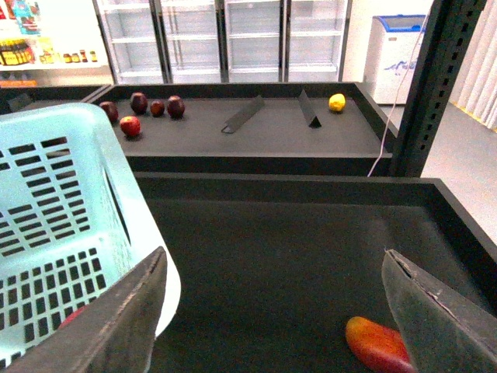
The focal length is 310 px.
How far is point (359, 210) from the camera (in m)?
0.764
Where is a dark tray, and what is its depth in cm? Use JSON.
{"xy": [279, 249], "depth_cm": 66.4}
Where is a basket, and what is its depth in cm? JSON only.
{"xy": [54, 179], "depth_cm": 36.9}
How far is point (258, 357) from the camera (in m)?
0.466
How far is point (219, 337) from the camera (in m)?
0.496
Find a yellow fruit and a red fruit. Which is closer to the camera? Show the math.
Yellow fruit: at (335, 102), depth ~ 126.2 cm
Red fruit: at (130, 125), depth ~ 110.2 cm
Comparison: 110.2 < 126.2
Answer: red fruit
